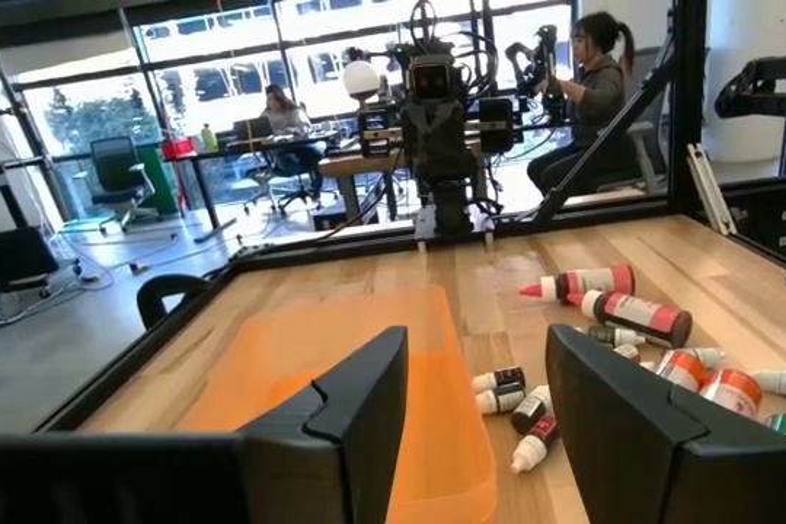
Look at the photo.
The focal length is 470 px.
How far past the fingertips, in the pointing direction, is the bottle seen at (619, 310), in cm? Answer: 29.7 cm forward.
How far is the bottle seen at (619, 310) displaced sideways from the gripper fingers, in cm? Answer: Probably 15.7 cm to the right.
